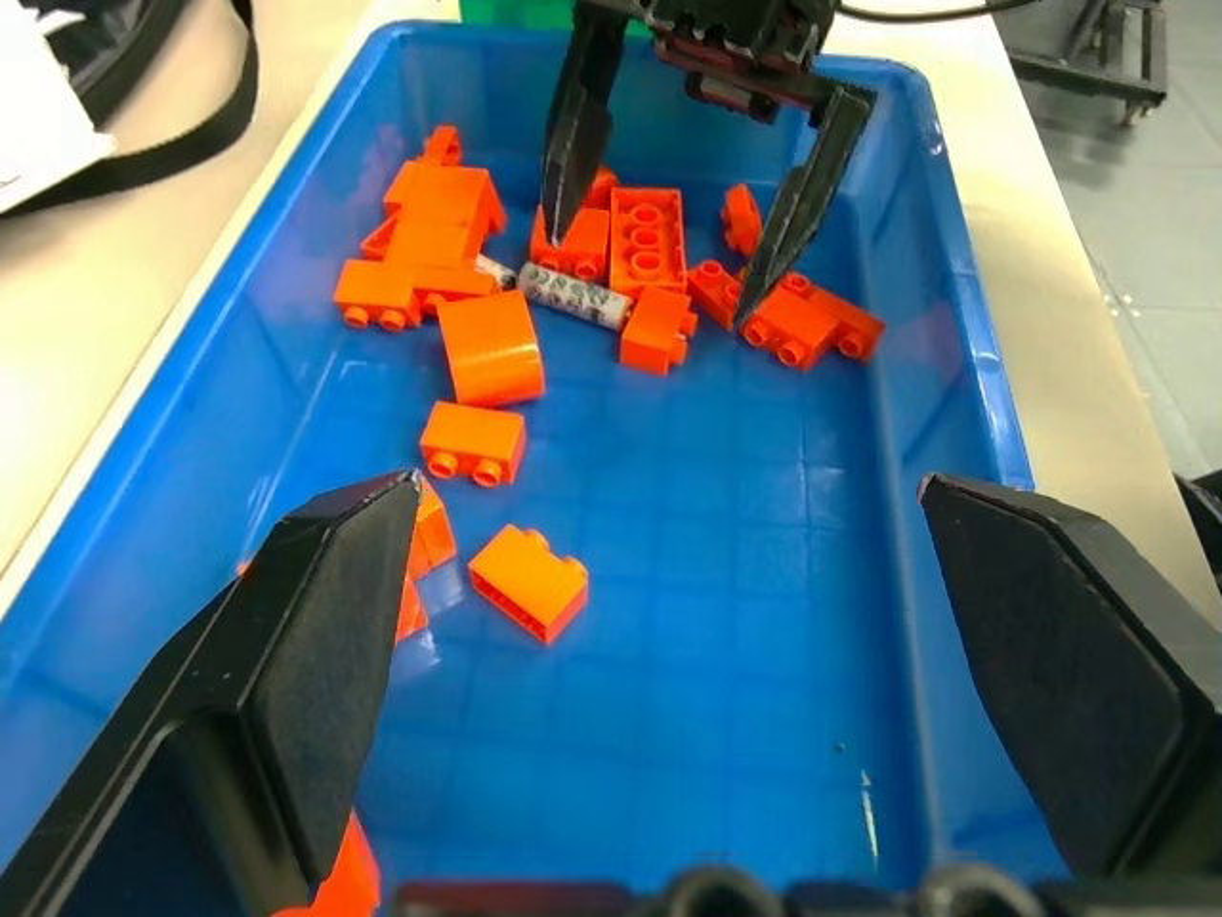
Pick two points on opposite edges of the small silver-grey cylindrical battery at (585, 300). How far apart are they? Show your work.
Physical size ≈ 4.4 cm
Endpoints: (520, 278), (627, 315)
Size in the image = sqrt((627 - 520)^2 + (315 - 278)^2) = 113 px
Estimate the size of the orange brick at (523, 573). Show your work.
Physical size ≈ 3.1 cm
Endpoints: (487, 546), (575, 613)
Size in the image = sqrt((575 - 487)^2 + (613 - 546)^2) = 111 px
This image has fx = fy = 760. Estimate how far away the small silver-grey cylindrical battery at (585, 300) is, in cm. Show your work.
Distance = focal length * physical size / size in the image = 760 * 4.4 / 113 = 29.6 cm
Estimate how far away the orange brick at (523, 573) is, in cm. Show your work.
Distance = focal length * physical size / size in the image = 760 * 3.1 / 111 = 21.2 cm
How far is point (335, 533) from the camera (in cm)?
7.5
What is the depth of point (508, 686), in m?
0.20
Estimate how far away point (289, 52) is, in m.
0.41
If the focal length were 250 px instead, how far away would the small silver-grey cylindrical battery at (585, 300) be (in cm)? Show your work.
Distance = focal length * physical size / size in the image = 250 * 4.4 / 113 = 9.7 cm
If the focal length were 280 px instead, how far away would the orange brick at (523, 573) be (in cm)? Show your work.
Distance = focal length * physical size / size in the image = 280 * 3.1 / 111 = 7.8 cm
